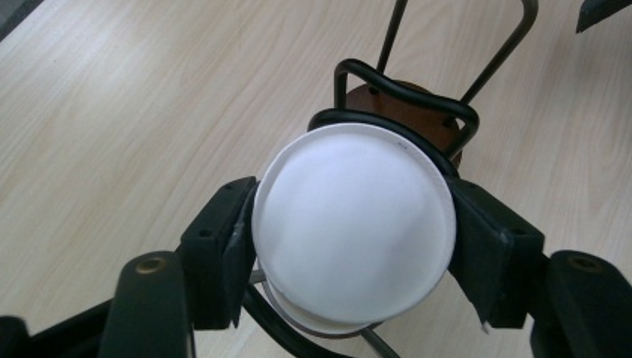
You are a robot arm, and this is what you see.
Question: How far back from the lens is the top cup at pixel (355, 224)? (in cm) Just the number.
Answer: 8.2

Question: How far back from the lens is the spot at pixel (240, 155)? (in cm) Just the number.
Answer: 26.4

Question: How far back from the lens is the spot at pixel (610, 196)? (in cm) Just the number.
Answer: 25.0

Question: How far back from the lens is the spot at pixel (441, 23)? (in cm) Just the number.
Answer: 30.7

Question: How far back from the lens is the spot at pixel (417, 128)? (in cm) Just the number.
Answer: 25.8

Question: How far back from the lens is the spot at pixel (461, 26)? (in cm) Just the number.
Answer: 30.5

